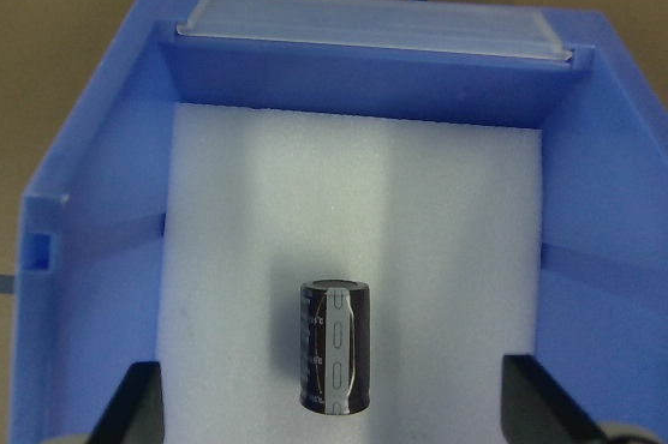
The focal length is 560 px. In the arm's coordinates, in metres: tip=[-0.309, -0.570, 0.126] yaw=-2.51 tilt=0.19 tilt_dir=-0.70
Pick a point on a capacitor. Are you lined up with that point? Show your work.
Capacitor: pixel (333, 304)
Where the gripper would land: (324, 319)
Gap right in the image ≈ 0.003 m
Gap up in the image ≈ 0.006 m
Image right, in the arm's axes = (cos(yaw), sin(yaw)) = (cos(-2.51), sin(-2.51)) = (-0.807, -0.590)
Image up, in the arm's axes = (-sin(yaw), cos(yaw)) = (0.590, -0.807)
Move = gap right · image right + gap up · image up = 0.003 · (-0.807, -0.590) + 0.006 · (0.590, -0.807) = (0.001, -0.007) m
Goal = tip + move = (-0.309, -0.570) + (0.001, -0.007) = (-0.308, -0.577) m
Distance to move = √(0.001² + (-0.007)²) = 0.007 m
Lined up (within 0.02 m)? 0.007 < 0.02, so yes
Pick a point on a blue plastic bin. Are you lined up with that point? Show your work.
Blue plastic bin: pixel (552, 70)
Where the gripper would land: (324, 319)
Gap right in the image ≈ 0.096 m
Gap up in the image ≈ 0.102 m
Image right, in the arm's axes = (cos(yaw), sin(yaw)) = (cos(-2.51), sin(-2.51)) = (-0.807, -0.590)
Image up, in the arm's axes = (-sin(yaw), cos(yaw)) = (0.590, -0.807)
Move = gap right · image right + gap up · image up = 0.096 · (-0.807, -0.590) + 0.102 · (0.590, -0.807) = (-0.017, -0.139) m
Goal = tip + move = (-0.309, -0.570) + (-0.017, -0.139) = (-0.326, -0.709) m
Distance to move = √((-0.017)² + (-0.139)²) = 0.140 m
Lined up (within 0.02 m)? 0.140 ≥ 0.02, so no
